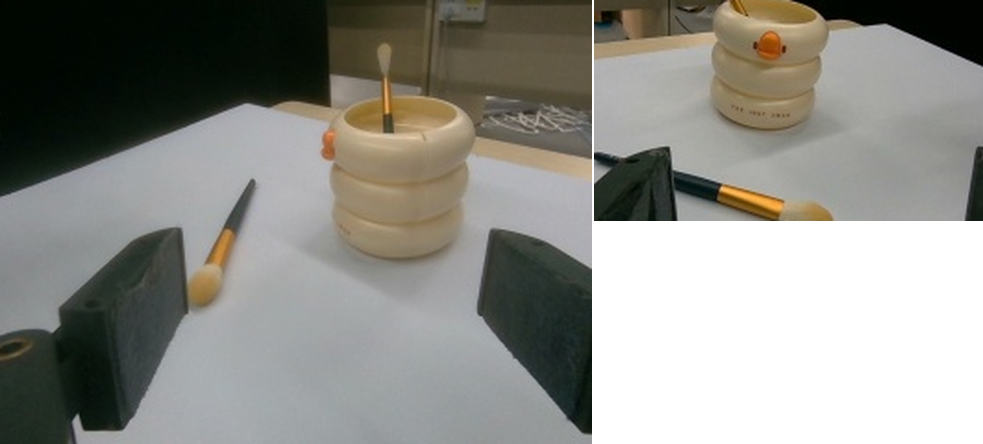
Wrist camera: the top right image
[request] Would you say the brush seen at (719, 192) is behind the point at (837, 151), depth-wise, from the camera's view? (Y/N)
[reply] N
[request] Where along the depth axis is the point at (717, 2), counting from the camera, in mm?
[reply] Somewhere near 1874 millimetres.
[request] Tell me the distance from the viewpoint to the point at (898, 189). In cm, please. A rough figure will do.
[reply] 32 centimetres from the camera.
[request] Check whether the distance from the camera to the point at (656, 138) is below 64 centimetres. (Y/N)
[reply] Y
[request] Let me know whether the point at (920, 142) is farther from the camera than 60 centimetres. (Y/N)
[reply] N
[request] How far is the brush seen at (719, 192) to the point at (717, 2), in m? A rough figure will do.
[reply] Roughly 1.72 metres.
